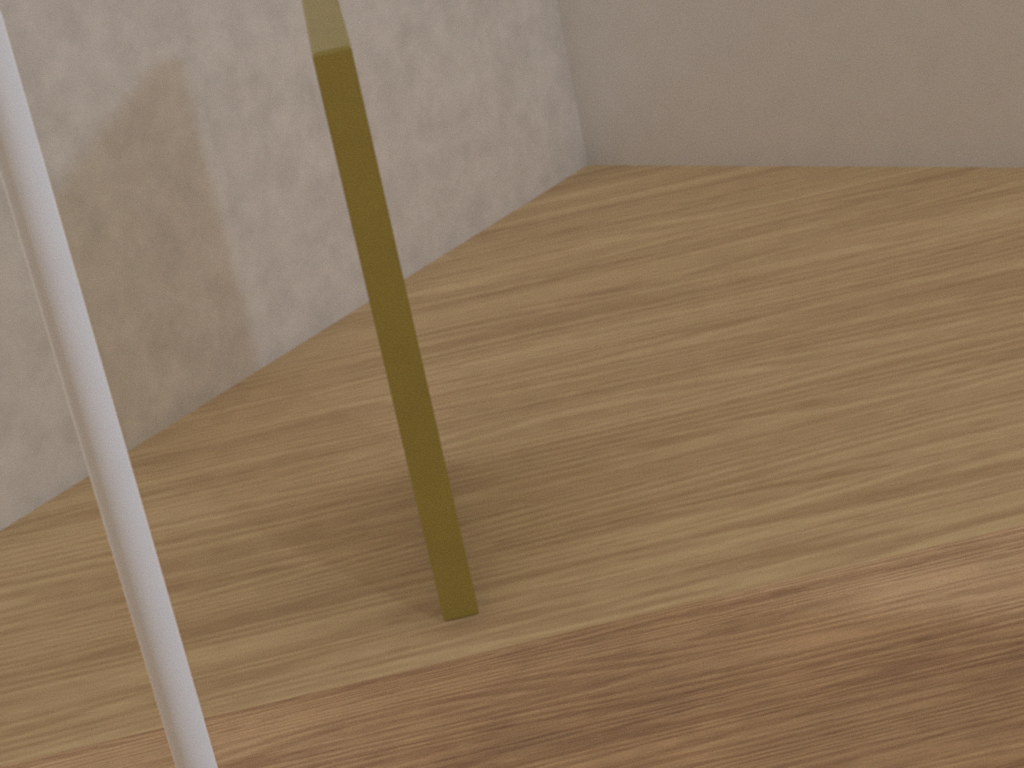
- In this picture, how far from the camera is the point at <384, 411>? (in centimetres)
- ~346 cm
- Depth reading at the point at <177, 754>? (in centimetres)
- ~48 cm
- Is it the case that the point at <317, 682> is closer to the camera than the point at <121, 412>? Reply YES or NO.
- YES
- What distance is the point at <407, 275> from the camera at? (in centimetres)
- ~409 cm
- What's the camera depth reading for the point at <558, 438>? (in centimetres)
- ~322 cm
